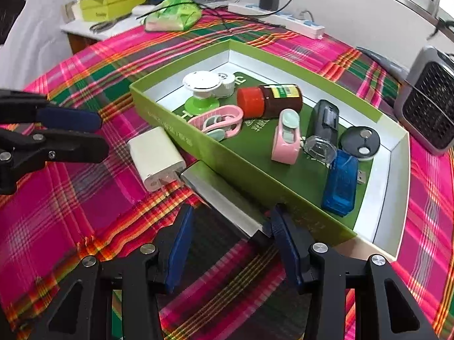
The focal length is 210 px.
In terms of depth, which comes first from the camera: the pink clip at [231, 114] or the green box at [329, 229]? Answer: It's the green box.
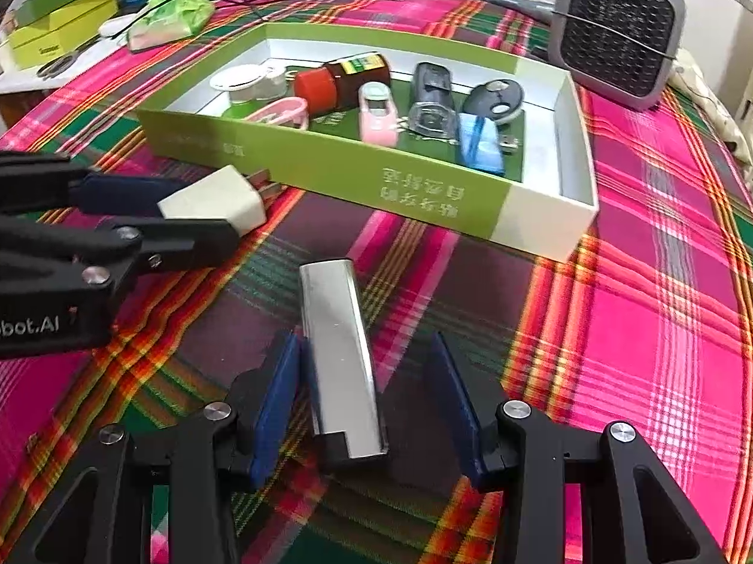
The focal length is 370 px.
In terms of depth, which comes first from the camera: the green box at [543, 215] or the silver bar at [346, 420]? Answer: It's the silver bar.
